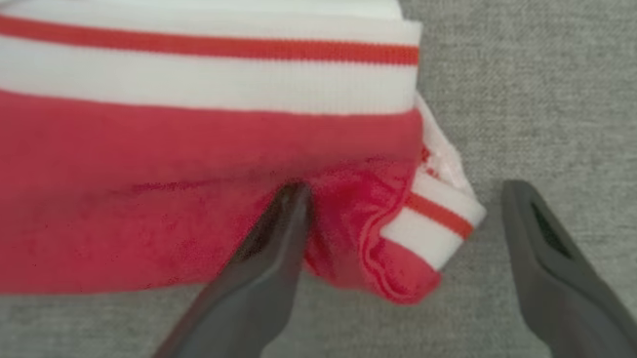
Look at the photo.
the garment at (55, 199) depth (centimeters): 9.6
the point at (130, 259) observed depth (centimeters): 10.1
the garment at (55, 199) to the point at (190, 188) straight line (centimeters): 2.4
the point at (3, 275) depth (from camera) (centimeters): 10.2
